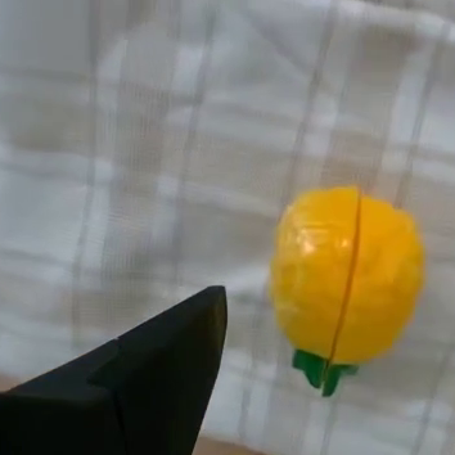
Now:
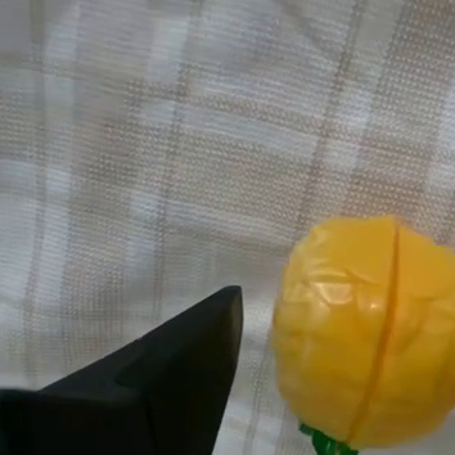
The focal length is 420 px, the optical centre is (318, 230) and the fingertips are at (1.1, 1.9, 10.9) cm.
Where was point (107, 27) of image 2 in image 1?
[143, 53]
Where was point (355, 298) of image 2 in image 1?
[331, 239]
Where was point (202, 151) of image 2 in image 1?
[211, 144]
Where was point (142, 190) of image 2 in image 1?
[166, 176]
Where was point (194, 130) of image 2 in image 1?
[206, 129]
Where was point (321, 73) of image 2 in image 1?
[300, 85]
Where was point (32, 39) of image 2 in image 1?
[89, 63]
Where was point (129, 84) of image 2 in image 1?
[158, 95]
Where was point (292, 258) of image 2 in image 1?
[284, 218]
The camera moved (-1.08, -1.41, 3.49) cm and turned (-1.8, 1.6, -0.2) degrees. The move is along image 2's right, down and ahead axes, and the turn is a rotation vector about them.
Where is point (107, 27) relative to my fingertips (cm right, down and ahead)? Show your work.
Same point in image 1: (143, 53)
Lens distortion: small
Without the rotation = (143, 53) rotated by (1.8, -1.6, 0.2) degrees = (127, 34)
Shift in x = 127 − 107 = 20 px
Pixels from centre = 127 − 318 = -191 px
Depth = (focal length × move right − pixels from centre × move ahead) / shift = (420 × (-1.08) − (-191) × 3.49) / 20 = (-453.6 − (-666.59)) / 20 = 212.99 / 20 = 10.6 cm
Right of the camera = (x − centre x) × depth / focal length = (107 − 318) × 10.6 / 420 = -5.3 cm
Down from the camera = (y − centre y) × depth / focal length = (27 − 230) × 10.6 / 420 = -5.1 cm
Offset = (right, down, depth) − fingertips = (-5.3, -5.1, 10.6) − (1.1, 1.9, 10.9) = (-6.4, -7.0, -0.3) cm
Between the fingers? no
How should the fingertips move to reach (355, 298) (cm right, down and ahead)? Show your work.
Same point in image 1: (331, 239)
Lens distortion: small
Without the rotation = (331, 239) rotated by (1.8, -1.6, 0.2) degrees = (319, 226)
Shift in y = 226 − 298 = -72 px
Pixels from centre = 226 − 230 = -4 px
Depth = (focal length × move down − pixels from centre × move ahead) / shift = (420 × (-1.41) − (-4) × 3.49) / (-72) = (-592.2 − (-13.96)) / (-72) = -578.24 / (-72) = 8.0 cm
Right of the camera = (x − centre x) × depth / focal length = (355 − 318) × 8.0 / 420 = 0.7 cm
Down from the camera = (y − centre y) × depth / focal length = (298 − 230) × 8.0 / 420 = 1.3 cm
Offset = (right, down, depth) − fingertips = (0.7, 1.3, 8.0) − (1.1, 1.9, 10.9) = (-0.4, -0.6, -2.9) cm
Between the fingers? maybe
